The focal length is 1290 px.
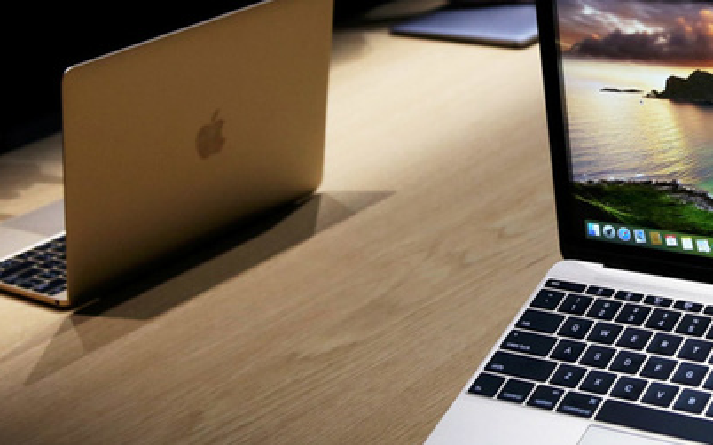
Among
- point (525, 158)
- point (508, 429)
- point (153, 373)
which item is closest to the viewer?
point (508, 429)

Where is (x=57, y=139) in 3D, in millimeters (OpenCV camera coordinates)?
(-425, -118, 1879)

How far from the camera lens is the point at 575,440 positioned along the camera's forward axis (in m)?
0.95

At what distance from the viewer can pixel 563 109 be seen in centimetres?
110

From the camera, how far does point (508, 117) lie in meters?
1.78

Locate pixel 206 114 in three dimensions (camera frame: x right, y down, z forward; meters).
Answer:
(-0.16, -0.12, 1.40)

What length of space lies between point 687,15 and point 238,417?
52cm

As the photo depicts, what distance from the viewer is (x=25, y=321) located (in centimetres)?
137

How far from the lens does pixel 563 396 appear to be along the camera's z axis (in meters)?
0.99

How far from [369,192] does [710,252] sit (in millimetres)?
601

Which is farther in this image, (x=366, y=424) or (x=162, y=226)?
(x=162, y=226)

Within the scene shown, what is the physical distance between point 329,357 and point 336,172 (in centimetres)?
47

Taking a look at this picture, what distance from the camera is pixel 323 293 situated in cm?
135

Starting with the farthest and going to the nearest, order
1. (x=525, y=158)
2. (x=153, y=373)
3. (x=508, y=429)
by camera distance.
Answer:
(x=525, y=158), (x=153, y=373), (x=508, y=429)

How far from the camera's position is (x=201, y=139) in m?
1.41

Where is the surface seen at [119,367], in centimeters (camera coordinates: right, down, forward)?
(-23, 14, 126)

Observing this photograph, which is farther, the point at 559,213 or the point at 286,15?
the point at 286,15

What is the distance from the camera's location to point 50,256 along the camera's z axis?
148cm

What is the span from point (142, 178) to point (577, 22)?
1.68ft

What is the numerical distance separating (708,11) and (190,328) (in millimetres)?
608

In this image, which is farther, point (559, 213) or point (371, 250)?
point (371, 250)

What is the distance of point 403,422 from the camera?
1105mm

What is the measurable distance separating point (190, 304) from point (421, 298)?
25cm
